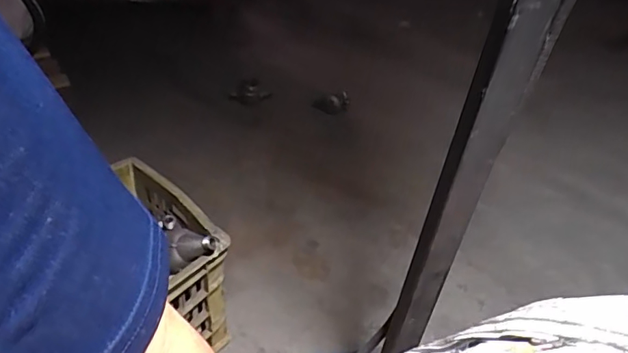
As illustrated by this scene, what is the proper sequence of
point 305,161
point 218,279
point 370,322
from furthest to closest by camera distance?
point 305,161 → point 370,322 → point 218,279

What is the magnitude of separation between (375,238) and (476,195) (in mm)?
723

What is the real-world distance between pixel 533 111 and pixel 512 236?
1.090 ft

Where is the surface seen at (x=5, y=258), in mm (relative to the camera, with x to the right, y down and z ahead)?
(-102, 27, 170)

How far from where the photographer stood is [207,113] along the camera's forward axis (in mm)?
1674

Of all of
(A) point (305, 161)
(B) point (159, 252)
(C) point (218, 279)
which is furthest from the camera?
(A) point (305, 161)

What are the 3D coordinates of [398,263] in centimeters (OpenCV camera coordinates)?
(20.3, 20.7, 123.3)

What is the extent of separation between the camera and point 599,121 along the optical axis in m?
1.393

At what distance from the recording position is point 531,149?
140.5 centimetres

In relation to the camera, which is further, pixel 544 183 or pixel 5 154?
pixel 544 183

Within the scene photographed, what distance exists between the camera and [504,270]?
134.6 cm

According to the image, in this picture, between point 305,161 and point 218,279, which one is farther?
point 305,161

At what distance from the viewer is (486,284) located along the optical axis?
129.6 centimetres

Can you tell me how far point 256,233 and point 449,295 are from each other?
51.4cm

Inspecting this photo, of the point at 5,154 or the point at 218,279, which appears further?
the point at 218,279

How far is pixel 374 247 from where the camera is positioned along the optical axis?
129.6cm

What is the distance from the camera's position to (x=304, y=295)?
1.194 metres

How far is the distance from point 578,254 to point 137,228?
1370 millimetres

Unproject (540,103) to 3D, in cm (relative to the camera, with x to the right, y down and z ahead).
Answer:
(59.2, -19.0, 134.3)

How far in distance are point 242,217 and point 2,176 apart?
1.258 metres

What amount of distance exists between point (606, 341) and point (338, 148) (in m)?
1.175

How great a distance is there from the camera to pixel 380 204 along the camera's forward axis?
1440mm

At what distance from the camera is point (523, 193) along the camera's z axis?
140.5cm
